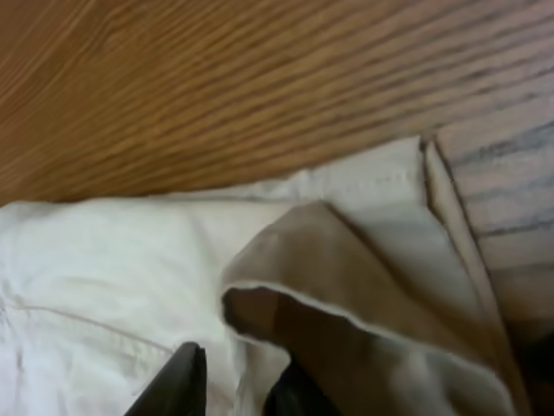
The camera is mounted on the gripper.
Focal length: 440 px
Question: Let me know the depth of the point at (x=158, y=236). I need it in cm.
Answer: roughly 15.0cm

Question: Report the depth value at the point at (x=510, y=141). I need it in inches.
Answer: roughly 3.9in

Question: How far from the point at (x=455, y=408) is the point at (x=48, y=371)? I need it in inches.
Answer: roughly 7.8in

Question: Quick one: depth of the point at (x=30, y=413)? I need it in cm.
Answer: roughly 23.2cm

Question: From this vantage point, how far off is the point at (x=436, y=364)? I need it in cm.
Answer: roughly 10.3cm

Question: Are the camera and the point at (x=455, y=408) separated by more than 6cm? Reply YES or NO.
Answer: YES

